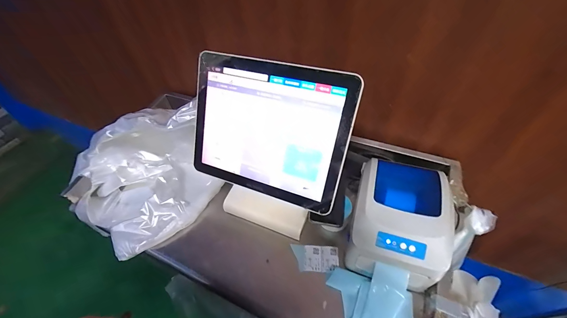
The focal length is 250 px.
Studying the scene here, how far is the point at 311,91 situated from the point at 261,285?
1.494 feet

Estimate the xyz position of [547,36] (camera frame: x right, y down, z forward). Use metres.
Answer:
(0.452, -0.210, 0.424)

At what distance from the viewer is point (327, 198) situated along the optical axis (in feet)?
1.620

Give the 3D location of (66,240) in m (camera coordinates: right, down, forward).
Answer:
(-1.250, 0.468, 1.425)

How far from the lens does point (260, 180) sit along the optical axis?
54.6 centimetres

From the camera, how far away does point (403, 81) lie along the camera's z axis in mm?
568

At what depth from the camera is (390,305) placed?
1.543 feet

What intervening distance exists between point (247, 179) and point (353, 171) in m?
0.326

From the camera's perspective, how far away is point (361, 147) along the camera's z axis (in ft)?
2.286

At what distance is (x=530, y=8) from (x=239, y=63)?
507 millimetres

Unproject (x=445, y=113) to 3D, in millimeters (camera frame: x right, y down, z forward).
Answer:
(386, -108, 589)

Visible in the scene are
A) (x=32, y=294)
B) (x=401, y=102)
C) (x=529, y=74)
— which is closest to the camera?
(x=529, y=74)

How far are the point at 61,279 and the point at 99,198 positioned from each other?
3.370 ft

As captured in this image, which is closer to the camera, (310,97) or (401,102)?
(310,97)

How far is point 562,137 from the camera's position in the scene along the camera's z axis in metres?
0.505

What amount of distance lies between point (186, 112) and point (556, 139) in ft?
2.613

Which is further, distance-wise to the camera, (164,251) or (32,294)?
(32,294)

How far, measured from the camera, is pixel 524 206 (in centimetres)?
65.3

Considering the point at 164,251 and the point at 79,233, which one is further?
the point at 79,233

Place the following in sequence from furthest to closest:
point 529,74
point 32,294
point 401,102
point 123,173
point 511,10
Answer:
point 32,294
point 123,173
point 401,102
point 529,74
point 511,10

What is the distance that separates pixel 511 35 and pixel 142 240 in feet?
2.972

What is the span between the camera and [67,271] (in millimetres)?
1354

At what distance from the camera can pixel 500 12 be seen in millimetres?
424
